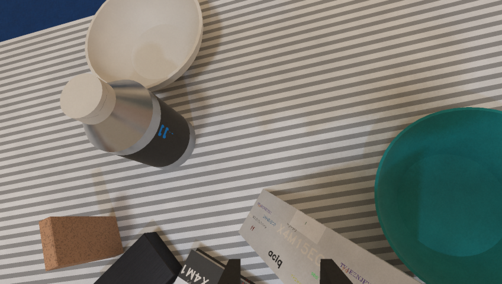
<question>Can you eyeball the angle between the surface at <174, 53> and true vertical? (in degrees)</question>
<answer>90°</answer>
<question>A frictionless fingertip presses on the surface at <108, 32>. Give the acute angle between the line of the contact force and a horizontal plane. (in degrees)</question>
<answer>31°</answer>
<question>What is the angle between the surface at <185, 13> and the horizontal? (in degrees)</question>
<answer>47°</answer>
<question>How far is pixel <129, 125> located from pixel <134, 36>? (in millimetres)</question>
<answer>173 millimeters</answer>
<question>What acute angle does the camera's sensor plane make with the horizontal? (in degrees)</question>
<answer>18°</answer>
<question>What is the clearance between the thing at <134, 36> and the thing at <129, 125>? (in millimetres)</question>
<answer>12 millimeters</answer>
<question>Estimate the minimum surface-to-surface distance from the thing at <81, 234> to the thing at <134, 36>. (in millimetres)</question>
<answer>115 millimeters</answer>
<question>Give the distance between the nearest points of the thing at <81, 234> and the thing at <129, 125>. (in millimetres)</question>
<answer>60 millimeters</answer>
